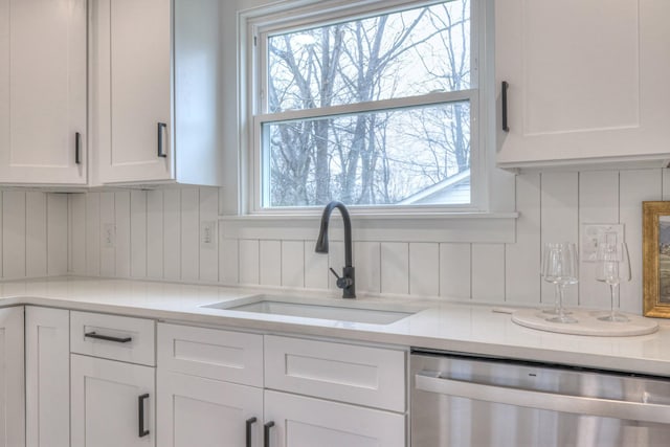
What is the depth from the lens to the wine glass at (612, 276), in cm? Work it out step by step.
Opposite edges: (613, 237), (613, 321)
True size parallel to the image plane: about 22.3 cm
Size in the image = 321 - 237 = 84 px
Focal length: about 510 px
Distance from the camera = focal length * true size / size in the image = 510 * 22.3 / 84 = 135.4 cm
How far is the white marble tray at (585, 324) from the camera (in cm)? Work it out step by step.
Opposite edges: (511, 319), (659, 329)
True size parallel to the image plane: about 37.5 cm
Size in the image = sqrt((659 - 511)^2 + (329 - 319)^2) = 148 px
Distance from the camera = focal length * true size / size in the image = 510 * 37.5 / 148 = 129.2 cm
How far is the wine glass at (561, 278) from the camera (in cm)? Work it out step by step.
Opposite edges: (558, 242), (562, 322)
True size parallel to the image plane: about 21.7 cm
Size in the image = sqrt((562 - 558)^2 + (322 - 242)^2) = 80 px
Distance from the camera = focal length * true size / size in the image = 510 * 21.7 / 80 = 138.3 cm
